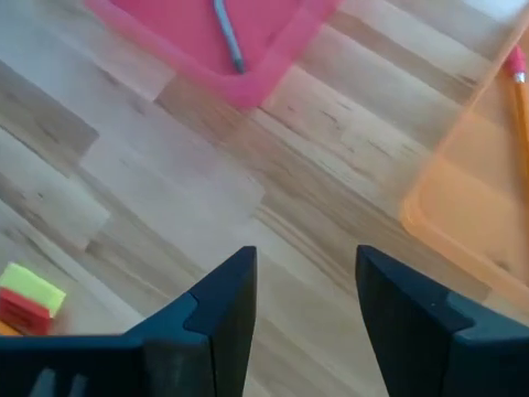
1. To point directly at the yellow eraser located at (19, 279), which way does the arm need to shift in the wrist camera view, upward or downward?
Down
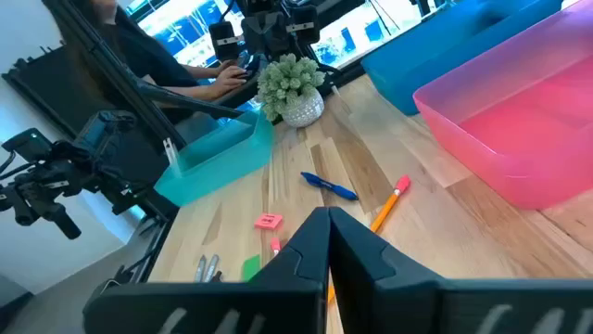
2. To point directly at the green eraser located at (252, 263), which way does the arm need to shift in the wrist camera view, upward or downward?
Down
